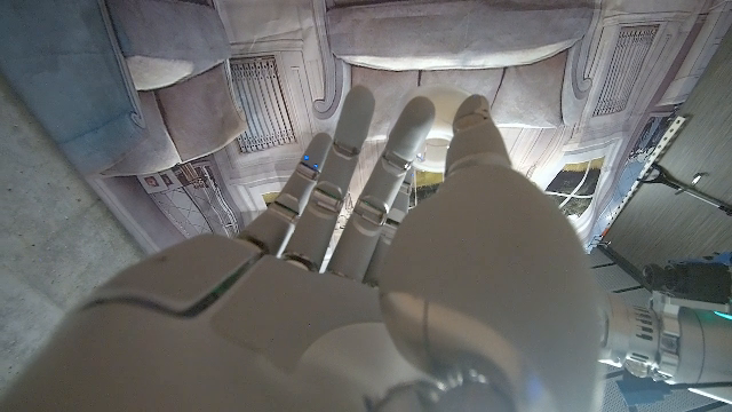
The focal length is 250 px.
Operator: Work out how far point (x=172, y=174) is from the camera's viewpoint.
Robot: ~62.8cm
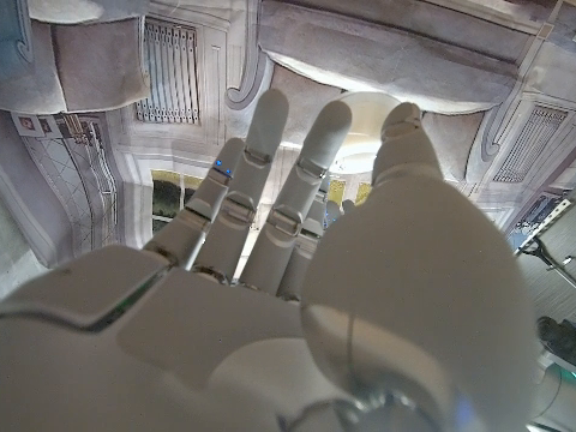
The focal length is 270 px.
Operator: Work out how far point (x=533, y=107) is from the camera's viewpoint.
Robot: ~67.6cm
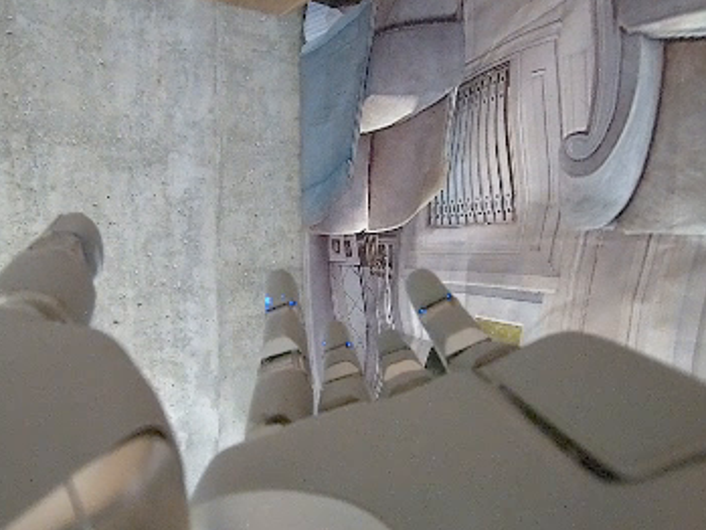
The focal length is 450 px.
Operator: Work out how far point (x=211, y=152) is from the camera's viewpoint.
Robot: ~90.7cm
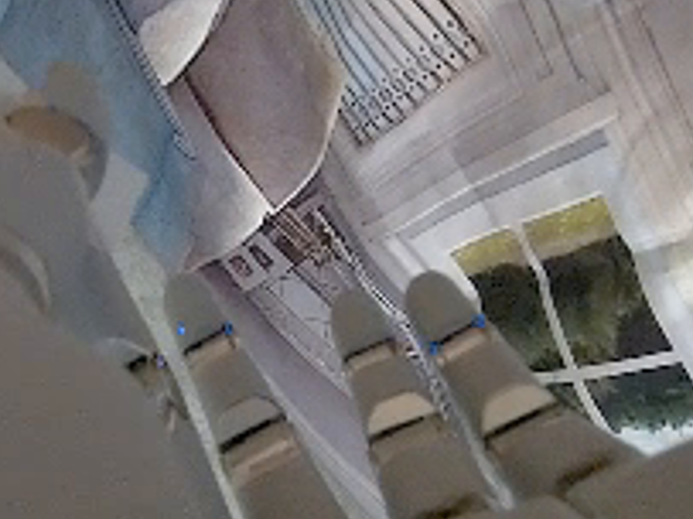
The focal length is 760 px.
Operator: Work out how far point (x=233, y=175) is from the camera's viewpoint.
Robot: ~79.6cm
